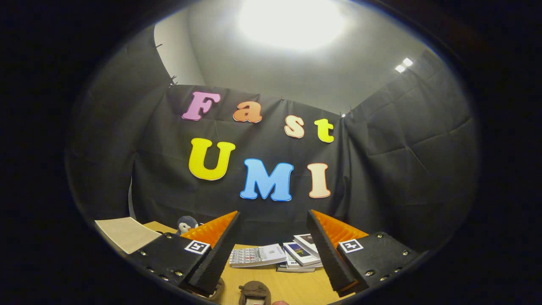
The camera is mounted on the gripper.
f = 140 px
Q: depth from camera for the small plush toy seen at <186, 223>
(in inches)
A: 17.1
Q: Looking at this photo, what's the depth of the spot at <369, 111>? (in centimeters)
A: 87.8
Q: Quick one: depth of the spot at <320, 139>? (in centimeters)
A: 112.0
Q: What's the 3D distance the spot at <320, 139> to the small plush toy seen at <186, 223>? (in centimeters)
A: 113.6
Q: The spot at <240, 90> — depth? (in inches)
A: 44.1
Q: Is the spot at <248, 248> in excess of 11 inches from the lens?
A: Yes.
